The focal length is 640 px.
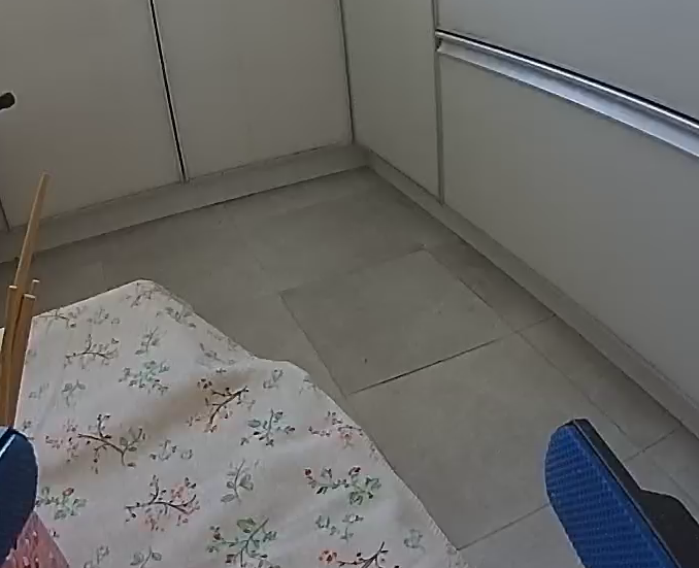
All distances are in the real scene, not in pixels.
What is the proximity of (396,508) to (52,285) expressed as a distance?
1021mm

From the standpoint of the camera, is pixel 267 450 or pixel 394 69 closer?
pixel 267 450

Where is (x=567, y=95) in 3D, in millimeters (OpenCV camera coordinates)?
(283, -237, 757)

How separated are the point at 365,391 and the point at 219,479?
1.539ft

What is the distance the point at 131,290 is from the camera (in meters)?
0.653

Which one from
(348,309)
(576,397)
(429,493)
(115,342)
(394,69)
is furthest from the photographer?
(394,69)

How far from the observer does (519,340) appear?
0.964 metres

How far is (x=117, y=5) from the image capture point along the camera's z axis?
1.099 metres

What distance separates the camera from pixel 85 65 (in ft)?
3.706

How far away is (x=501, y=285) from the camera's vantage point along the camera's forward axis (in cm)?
109.4

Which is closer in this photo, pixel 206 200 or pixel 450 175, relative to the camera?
pixel 450 175

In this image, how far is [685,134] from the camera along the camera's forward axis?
601 mm

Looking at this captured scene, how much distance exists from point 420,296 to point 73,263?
0.729 metres

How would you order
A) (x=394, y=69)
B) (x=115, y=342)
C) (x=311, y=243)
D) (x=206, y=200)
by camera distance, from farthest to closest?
(x=206, y=200) > (x=311, y=243) > (x=394, y=69) > (x=115, y=342)

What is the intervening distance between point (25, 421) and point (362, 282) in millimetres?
720

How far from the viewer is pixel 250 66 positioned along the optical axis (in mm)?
1282

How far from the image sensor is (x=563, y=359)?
91.8 cm

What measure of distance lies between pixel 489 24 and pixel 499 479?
2.054 ft

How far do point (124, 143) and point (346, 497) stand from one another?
1.046 m

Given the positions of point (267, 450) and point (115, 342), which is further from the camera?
point (115, 342)

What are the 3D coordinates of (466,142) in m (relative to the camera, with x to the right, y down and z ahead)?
(0.196, -0.232, 1.024)

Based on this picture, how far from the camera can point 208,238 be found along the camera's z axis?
131.6 centimetres

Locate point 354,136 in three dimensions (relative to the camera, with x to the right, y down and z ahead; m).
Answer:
(0.013, -0.346, 1.471)
